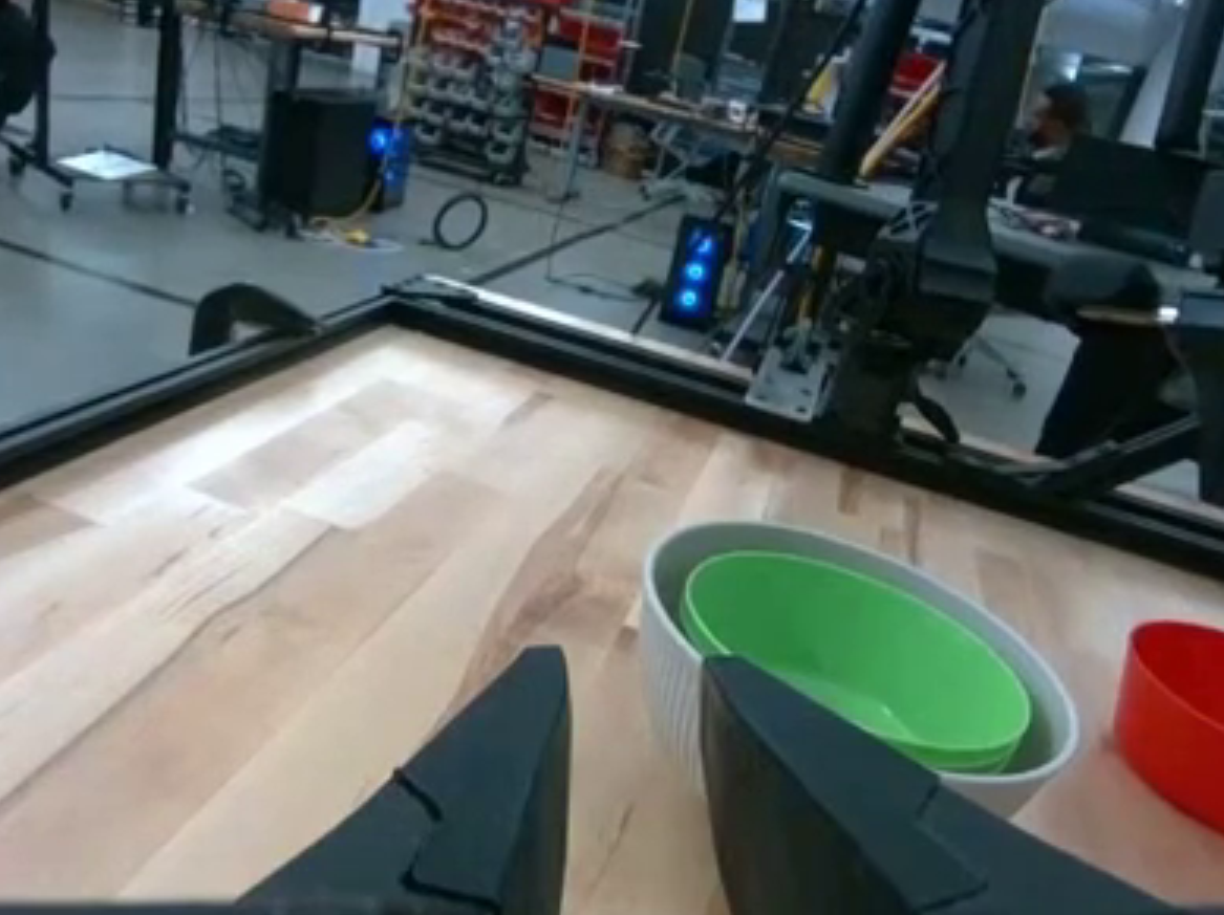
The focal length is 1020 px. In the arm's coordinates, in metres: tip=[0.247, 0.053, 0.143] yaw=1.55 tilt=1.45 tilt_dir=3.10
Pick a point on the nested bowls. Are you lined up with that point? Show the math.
Nested bowls: pixel (866, 661)
Spot straight below the gripper: below the image
Offset right in the image ≈ 0.152 m
Offset up in the image ≈ 0.252 m
Image right, in the arm's axes = (cos(yaw), sin(yaw)) = (cos(1.55), sin(1.55)) = (0.021, 1.000)
Image up, in the arm's axes = (-sin(yaw), cos(yaw)) = (-1.000, 0.021)
Move = offset right · image right + offset up · image up = 0.152 · (0.021, 1.000) + 0.252 · (-1.000, 0.021) = (-0.249, 0.157) m
Goal = tip + move = (0.247, 0.053) + (-0.249, 0.157) = (-0.002, 0.210) m
Length of the move = √((-0.249)² + 0.157²) = 0.294 m
Lined up (within 0.02 m)? 0.294 ≥ 0.02, so no
